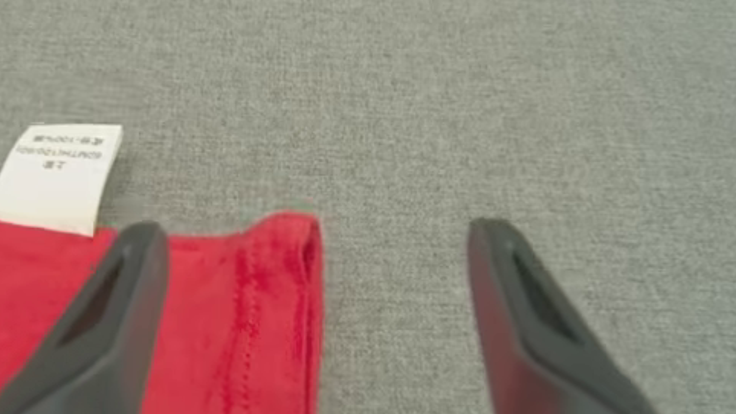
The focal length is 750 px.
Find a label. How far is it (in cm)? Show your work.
Location: (54, 174)
Opposite edges: (39, 226), (68, 124)
Span in the image = sqrt((68 - 39)^2 + (226 - 124)^2) = 106 px
True span ≈ 2.8 cm
Distance from the camera = focal length * true span / span in the image = 750 * 2.8 / 106 = 19.8 cm
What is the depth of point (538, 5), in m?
0.274
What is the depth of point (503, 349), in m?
0.088
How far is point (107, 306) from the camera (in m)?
0.091
